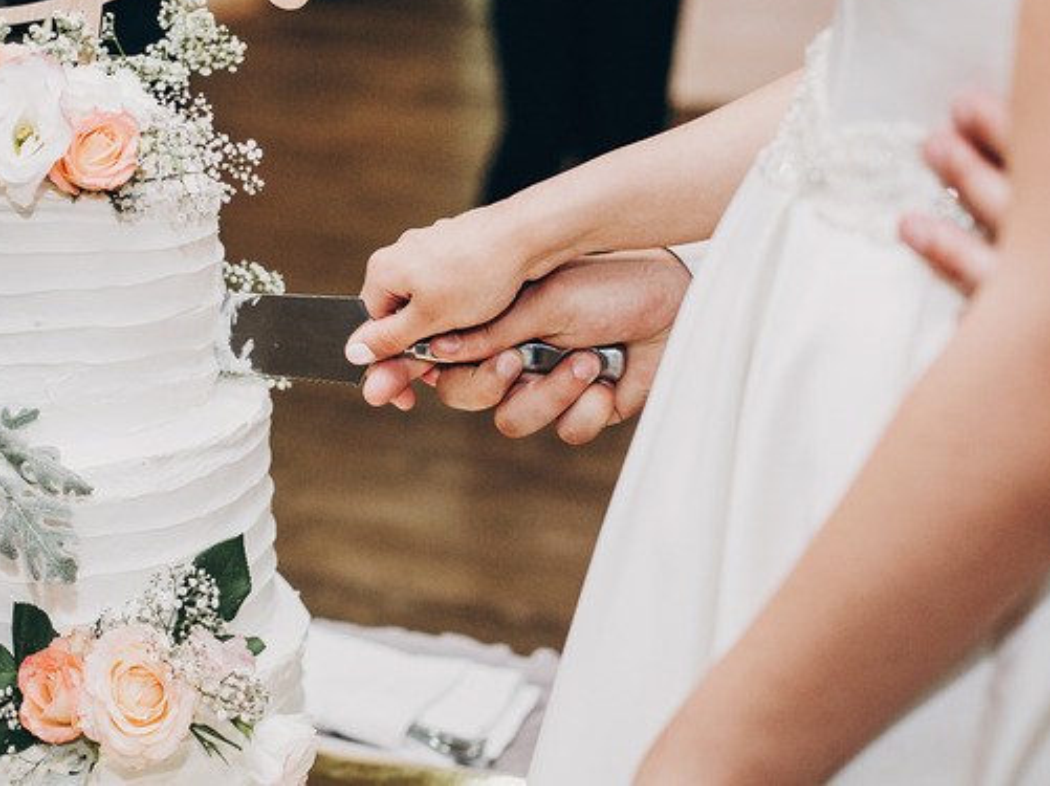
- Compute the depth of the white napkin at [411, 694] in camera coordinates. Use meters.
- 1.409 m
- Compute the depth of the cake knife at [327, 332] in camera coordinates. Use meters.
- 1.163 m
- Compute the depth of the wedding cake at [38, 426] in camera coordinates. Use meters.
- 1.077 m
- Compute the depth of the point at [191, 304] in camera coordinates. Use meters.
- 1.098 m
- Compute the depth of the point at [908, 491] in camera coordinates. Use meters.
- 0.775 m
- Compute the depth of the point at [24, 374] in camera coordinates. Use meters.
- 1.074 m
